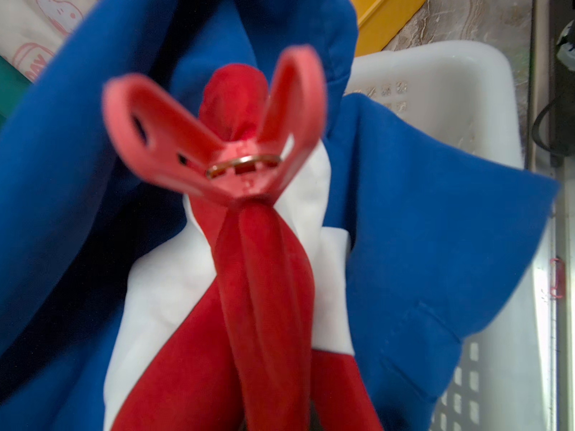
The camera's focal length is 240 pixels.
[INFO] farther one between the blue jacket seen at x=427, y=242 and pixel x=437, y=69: Pixel x=437, y=69
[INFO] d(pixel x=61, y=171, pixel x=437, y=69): 192 mm
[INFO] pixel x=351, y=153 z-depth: 124 mm
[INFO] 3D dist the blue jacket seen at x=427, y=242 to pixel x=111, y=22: 113 mm
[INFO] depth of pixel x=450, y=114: 156 mm
